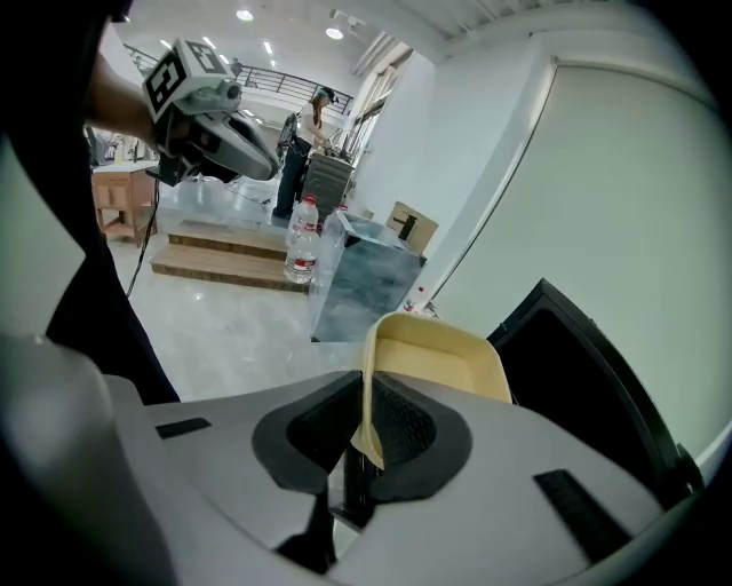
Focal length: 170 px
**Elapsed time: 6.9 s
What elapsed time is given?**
6.9 s

**Which of pixel (x=319, y=311) and the container at (x=439, y=355) is at the front, depth-wise?**
container at (x=439, y=355)

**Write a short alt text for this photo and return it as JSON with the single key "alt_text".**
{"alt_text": "Wide-angle view of a gripper grasping a pale yellow container, with a second gripper device and a person in the background"}

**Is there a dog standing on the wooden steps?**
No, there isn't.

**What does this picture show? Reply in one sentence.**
A gripper holds a pale yellow plastic container in a bright indoor space, with wooden steps, large water bottles and a person standing in the background.

